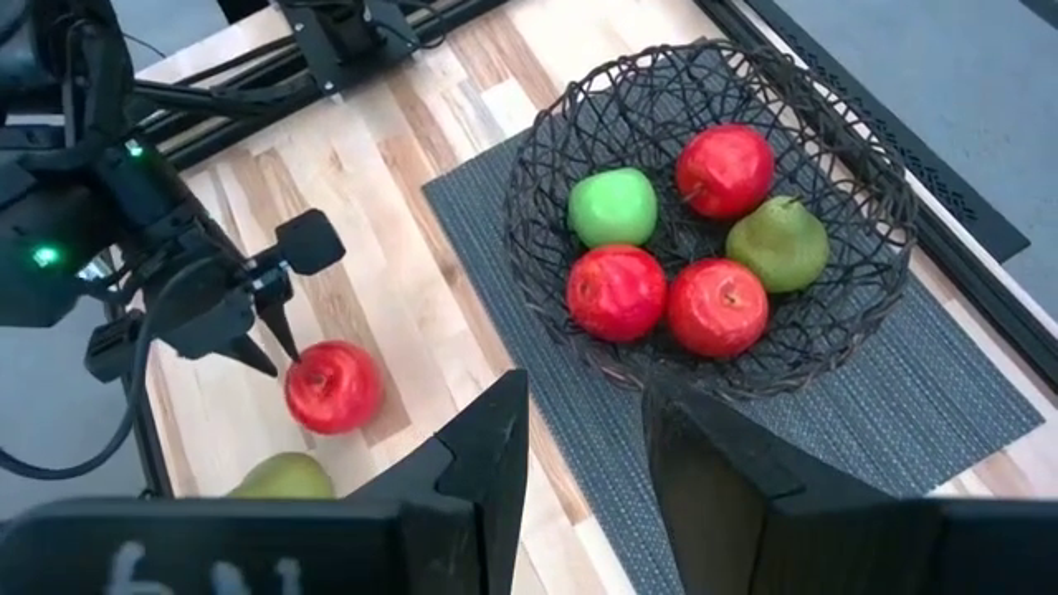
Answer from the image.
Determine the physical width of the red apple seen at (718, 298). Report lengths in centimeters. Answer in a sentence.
The real-world width of the red apple seen at (718, 298) is close to 7.7 centimeters.
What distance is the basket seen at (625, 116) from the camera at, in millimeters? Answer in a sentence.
From where the picture was taken, the basket seen at (625, 116) is about 518 millimeters away.
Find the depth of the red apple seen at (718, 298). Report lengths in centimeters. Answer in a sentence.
The estimated depth of the red apple seen at (718, 298) from the camera is 42.4 centimeters.
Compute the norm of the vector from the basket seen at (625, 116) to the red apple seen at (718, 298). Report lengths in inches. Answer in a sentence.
Measured in 3D, the distance from the basket seen at (625, 116) to the red apple seen at (718, 298) is 8.2 inches.
